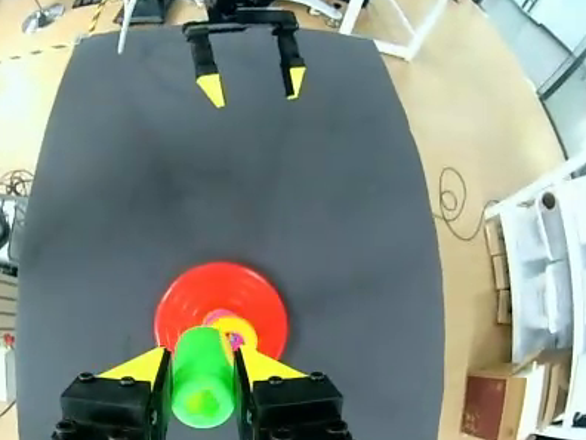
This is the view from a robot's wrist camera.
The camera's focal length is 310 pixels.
- Pixel (x=27, y=233) — depth?
- It's about 35.6 cm away.
- please estimate depth for the green cylinder at (x=203, y=378)
- It's 9.0 cm away.
- closest to cam between pixel (x=88, y=332) and pixel (x=252, y=177)?
- Pixel (x=88, y=332), I think.
- How far is the green cylinder at (x=203, y=378) to pixel (x=27, y=233)?
- ~46.3 cm
- How far back from the lens is pixel (x=307, y=291)?
- Roughly 42.5 cm from the viewpoint.
